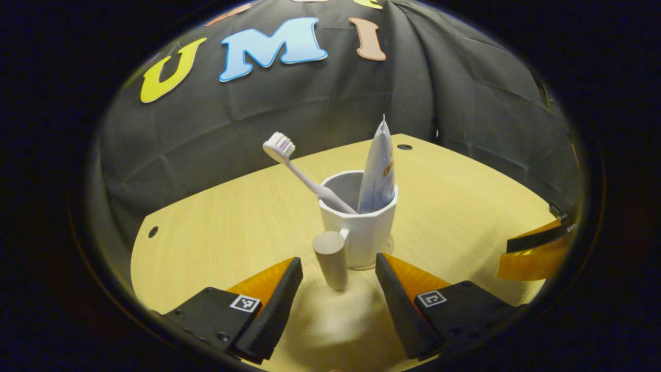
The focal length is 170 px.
<question>dist the white cup @ 364,235 to the wooden desktop @ 222,232 (meters)? Just the number.</question>
<answer>0.324</answer>
<question>Compute the depth of the wooden desktop @ 222,232 in camera coordinates. Give it in meters. Just the number.</question>
<answer>0.306</answer>
<question>Need the camera-distance difference: the spot at 223,187 minus the white cup @ 364,235. Give it in meters. Just the number.</question>
<answer>0.330</answer>
<question>Which one is more in the foreground, the toothbrush @ 329,196 or the spot at 238,170?</question>
<answer>toothbrush @ 329,196</answer>
<question>Estimate the camera's range to the spot at 207,133. Give it in meters. Just the number.</question>
<answer>0.459</answer>
<question>Could you figure out which of the spot at 344,311 and the spot at 252,135 is farther away?</question>
<answer>spot at 252,135</answer>
<question>depth of the spot at 330,136
Give it in meters. Just the number.</question>
<answer>0.685</answer>
